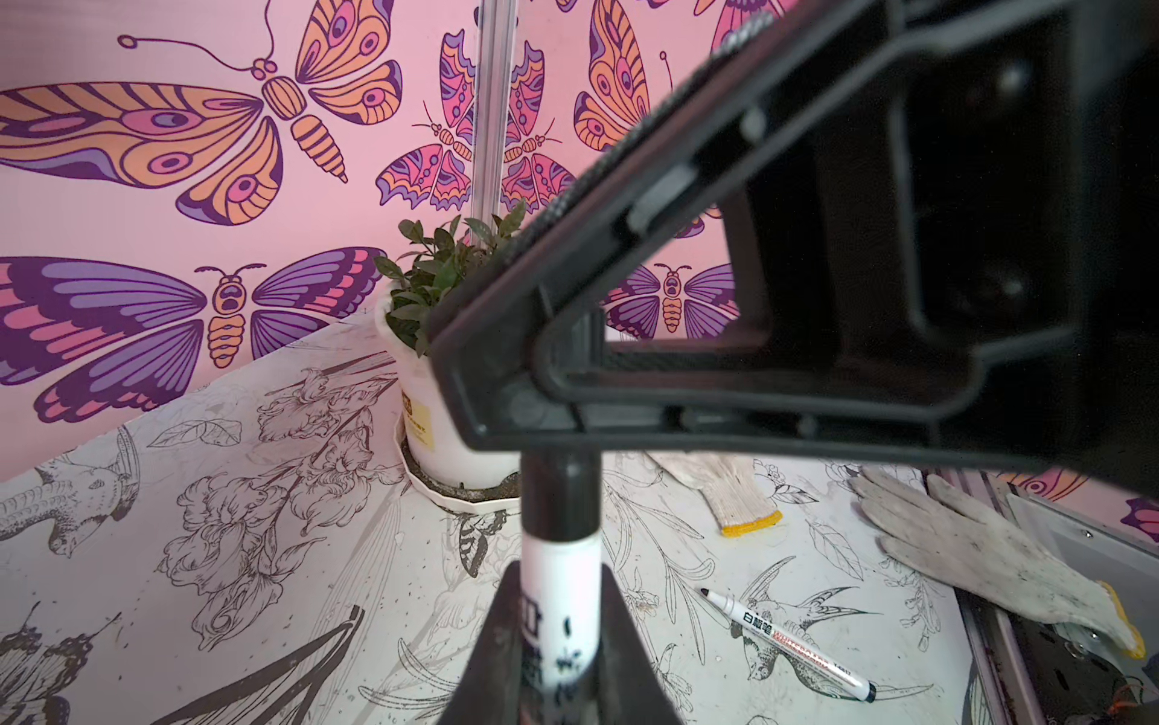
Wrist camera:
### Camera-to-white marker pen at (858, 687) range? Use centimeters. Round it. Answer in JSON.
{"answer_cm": 29}

